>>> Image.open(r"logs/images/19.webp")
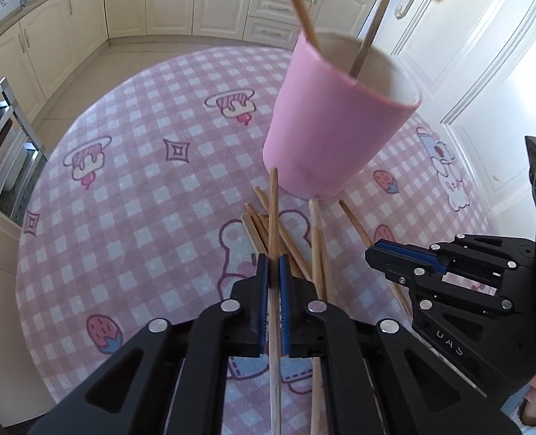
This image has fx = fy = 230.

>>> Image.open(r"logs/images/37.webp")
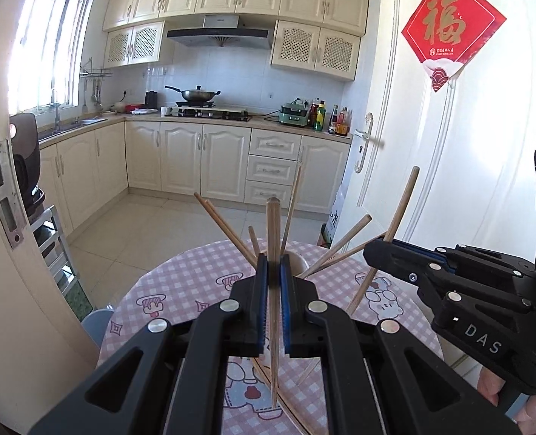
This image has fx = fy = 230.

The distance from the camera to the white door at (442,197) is 17.9 inches.
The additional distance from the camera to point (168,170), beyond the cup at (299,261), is 63.1 inches.
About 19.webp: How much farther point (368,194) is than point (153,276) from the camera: 2.5 inches.
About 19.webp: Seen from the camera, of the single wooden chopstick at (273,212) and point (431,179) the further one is point (431,179).
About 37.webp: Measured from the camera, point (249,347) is 2.7 inches away.
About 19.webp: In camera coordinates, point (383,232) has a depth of 7.4 inches.
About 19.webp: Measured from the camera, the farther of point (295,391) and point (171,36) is point (171,36).
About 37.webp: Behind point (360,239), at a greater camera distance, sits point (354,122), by 33.8 inches.
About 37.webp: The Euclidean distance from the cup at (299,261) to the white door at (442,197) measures 16.4 inches.
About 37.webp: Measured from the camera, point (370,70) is 54.3 inches away.
